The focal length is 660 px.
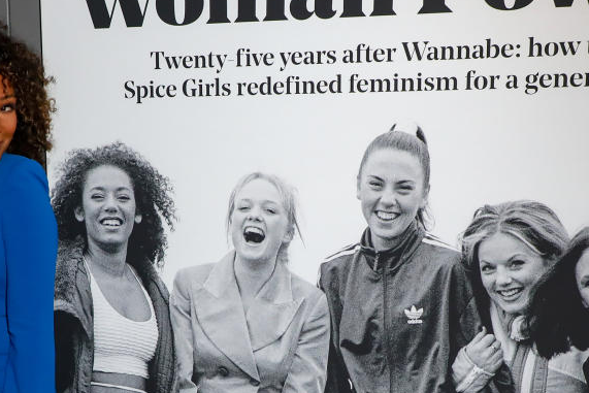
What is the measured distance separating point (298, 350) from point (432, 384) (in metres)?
0.36

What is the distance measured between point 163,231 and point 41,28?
2.03 ft

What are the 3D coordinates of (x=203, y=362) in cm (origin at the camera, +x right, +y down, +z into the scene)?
(-24, 45, 174)

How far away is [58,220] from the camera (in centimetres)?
176

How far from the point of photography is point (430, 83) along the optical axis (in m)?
1.66

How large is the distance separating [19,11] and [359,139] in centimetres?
96

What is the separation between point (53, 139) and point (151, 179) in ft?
0.93

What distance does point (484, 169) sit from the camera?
166 centimetres

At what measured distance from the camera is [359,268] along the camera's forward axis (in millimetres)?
1693

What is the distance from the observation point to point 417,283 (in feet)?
5.50

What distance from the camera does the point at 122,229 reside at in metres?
1.76

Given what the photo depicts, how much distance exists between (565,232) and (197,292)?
37.7 inches

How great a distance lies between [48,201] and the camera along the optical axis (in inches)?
58.5

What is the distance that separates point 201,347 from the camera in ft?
5.71

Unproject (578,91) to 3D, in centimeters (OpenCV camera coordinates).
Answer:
(69, -25, 163)

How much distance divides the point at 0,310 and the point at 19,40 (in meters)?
0.72

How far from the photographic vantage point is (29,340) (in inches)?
54.7

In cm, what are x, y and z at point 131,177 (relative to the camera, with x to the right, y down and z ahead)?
(-43, -5, 174)
